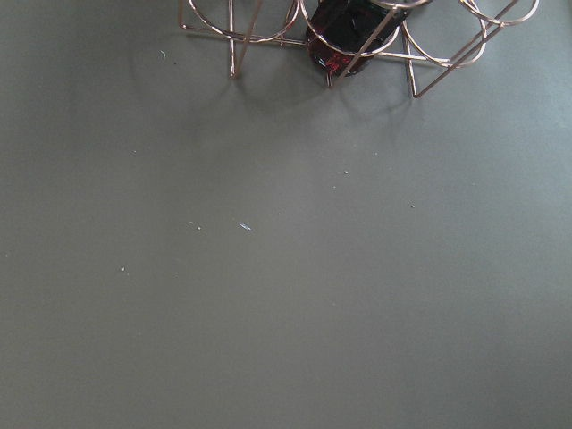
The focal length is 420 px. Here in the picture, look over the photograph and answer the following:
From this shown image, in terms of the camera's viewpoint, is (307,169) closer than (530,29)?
Yes

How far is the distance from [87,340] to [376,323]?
0.731ft

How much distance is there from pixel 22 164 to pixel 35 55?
0.088 meters

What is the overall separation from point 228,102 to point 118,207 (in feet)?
0.413

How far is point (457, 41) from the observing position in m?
0.440

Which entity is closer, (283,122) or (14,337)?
(14,337)

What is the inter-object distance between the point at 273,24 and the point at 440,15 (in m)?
0.189

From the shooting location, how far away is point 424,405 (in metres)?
0.347

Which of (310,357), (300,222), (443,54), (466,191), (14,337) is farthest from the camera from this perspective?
(443,54)

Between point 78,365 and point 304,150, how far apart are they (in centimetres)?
23.8

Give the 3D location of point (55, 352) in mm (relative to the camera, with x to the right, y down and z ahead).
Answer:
(-156, 92, 281)

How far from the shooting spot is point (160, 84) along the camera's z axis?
0.340 metres

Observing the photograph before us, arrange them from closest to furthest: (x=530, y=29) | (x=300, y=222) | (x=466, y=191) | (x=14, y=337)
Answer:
(x=14, y=337) < (x=300, y=222) < (x=466, y=191) < (x=530, y=29)

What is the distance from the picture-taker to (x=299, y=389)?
0.321 meters

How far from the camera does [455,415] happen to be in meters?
0.353

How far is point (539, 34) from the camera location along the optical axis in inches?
18.94

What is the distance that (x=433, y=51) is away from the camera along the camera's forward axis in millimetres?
428

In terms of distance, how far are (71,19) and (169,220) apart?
18.1cm

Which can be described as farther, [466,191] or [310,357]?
[466,191]

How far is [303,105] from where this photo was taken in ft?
1.225

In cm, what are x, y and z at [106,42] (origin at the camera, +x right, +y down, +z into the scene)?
(-14.5, -14.1, 33.5)

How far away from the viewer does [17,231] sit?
11.38 inches

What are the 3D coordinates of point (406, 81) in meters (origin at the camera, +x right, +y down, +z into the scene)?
(0.118, -0.134, 0.411)
